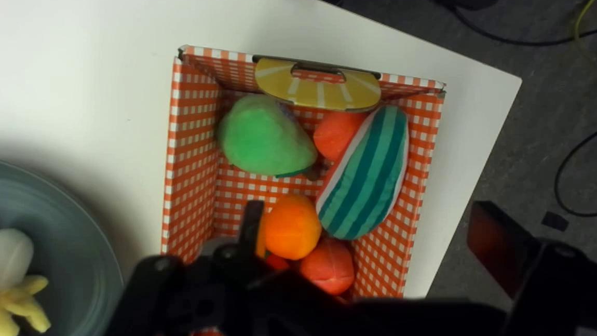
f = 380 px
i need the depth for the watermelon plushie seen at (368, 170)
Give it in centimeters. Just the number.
26.8

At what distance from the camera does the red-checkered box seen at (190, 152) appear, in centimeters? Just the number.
27.7

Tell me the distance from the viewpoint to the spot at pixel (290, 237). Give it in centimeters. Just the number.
32.5

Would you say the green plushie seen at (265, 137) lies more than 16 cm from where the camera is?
yes

